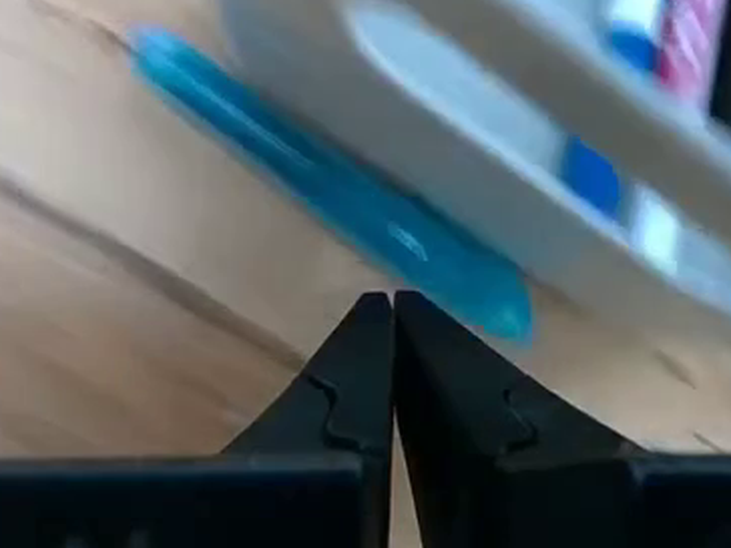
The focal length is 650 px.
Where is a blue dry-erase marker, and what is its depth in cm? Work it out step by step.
Location: (418, 245)
Endpoints: (136, 56), (531, 322)
Size in the image = √((531 - 136)² + (322 - 56)²) = 476 px
Real size ≈ 9.0 cm
Distance from the camera = focal length × real size / size in the image = 650 × 9.0 / 476 = 12.3 cm
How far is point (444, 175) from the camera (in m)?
0.115
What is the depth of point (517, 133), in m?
0.130
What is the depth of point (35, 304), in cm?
11.7
